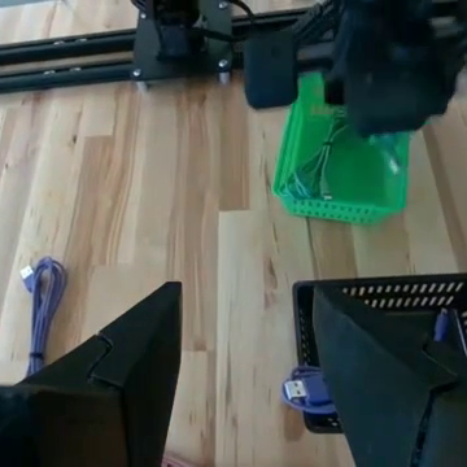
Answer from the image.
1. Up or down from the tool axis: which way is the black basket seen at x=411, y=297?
Go down.
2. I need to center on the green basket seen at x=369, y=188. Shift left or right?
It's right for the green basket seen at x=369, y=188.
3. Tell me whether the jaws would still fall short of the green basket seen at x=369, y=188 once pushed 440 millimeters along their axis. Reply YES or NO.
NO
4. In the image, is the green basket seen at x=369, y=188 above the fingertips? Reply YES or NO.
YES.
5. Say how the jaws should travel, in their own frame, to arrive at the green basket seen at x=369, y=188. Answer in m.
The gripper should go 0.138 meters to the right, 0.037 meters down and 0.292 meters forward.
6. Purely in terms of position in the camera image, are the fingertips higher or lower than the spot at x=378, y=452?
In the camera image, the fingertips appear higher than the spot at x=378, y=452.
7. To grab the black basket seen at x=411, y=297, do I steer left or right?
That's right.
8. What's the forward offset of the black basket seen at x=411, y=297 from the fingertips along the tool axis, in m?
The black basket seen at x=411, y=297 is 0.223 meters ahead.
